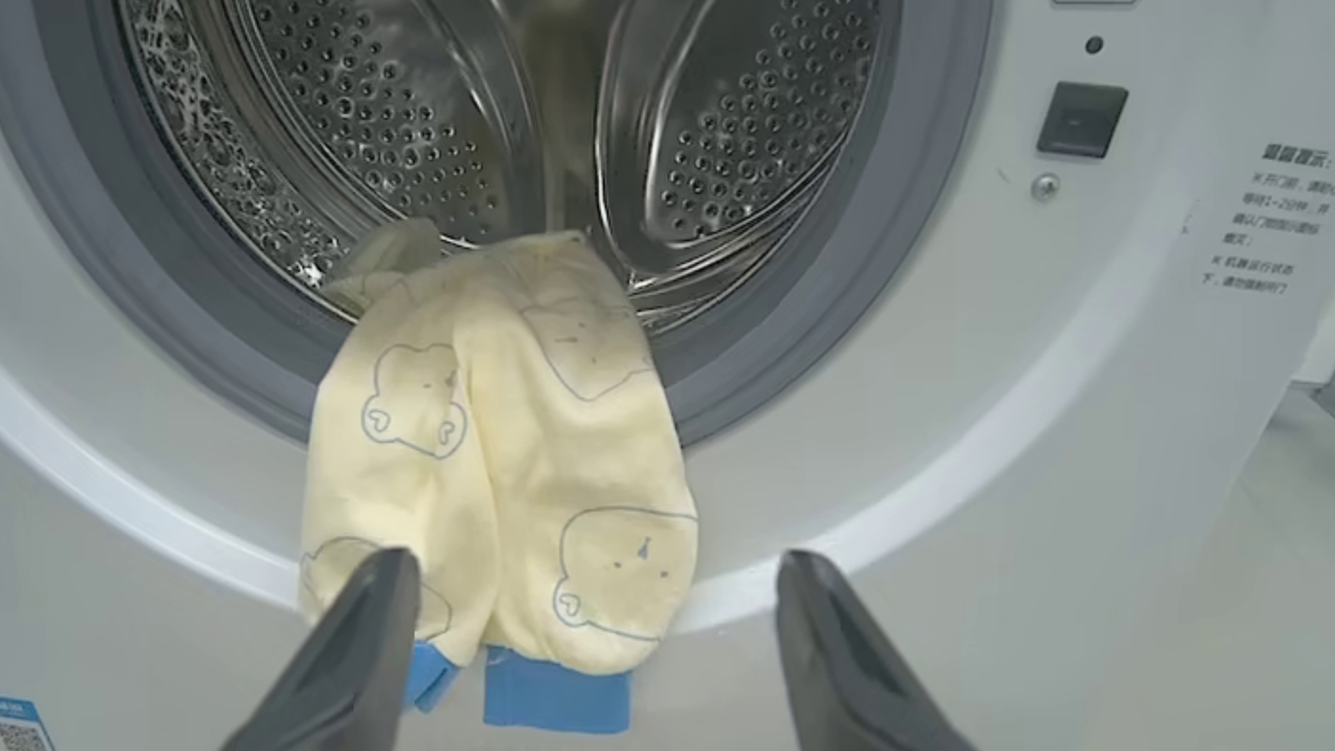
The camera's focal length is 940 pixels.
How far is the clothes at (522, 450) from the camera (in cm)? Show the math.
Physical size ~ 14.3 cm
Endpoints: (312, 439), (681, 459)
Size in the image = sqrt((681 - 312)**2 + (459 - 439)**2) = 370 px
Depth = focal length * physical size / size in the image = 940 * 14.3 / 370 = 36.3 cm
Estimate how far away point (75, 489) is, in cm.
38.2
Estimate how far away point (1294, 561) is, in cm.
85.6
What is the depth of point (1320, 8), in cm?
24.8
